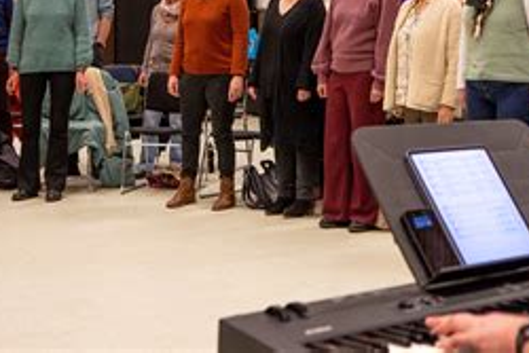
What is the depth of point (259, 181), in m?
6.17
